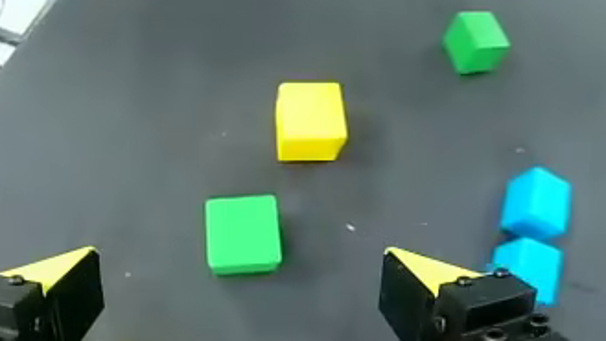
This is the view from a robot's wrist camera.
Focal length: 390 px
> Quick check: how far is the yellow cube at (310, 107) from the blue cube at (535, 212) (centimeters)?
13.5
> What's the camera's distance to the green cube at (240, 223) (centimeters)?
15.8
> 8 centimetres: is the yellow cube at (310, 107) wider than that? (yes/no)
No
> More than 7.1 centimetres wide: is that true of the green cube at (240, 223)? (yes/no)
No
